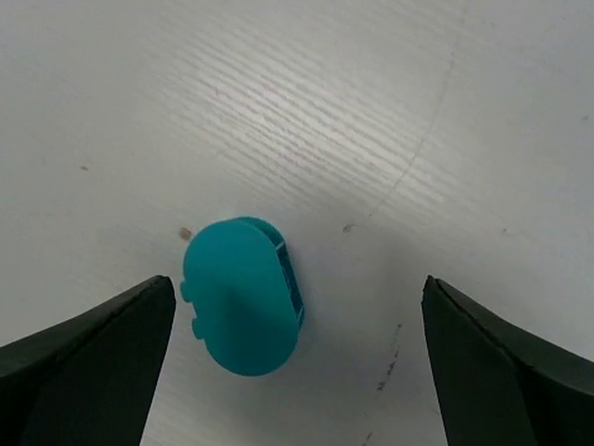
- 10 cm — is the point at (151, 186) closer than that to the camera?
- Nope.
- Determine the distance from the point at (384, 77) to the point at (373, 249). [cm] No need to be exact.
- ~8 cm.
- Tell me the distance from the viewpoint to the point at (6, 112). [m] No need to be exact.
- ~0.23 m.
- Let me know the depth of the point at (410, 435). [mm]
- ~223 mm.
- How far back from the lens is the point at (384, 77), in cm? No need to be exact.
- ~21 cm.
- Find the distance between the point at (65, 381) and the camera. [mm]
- ~87 mm.
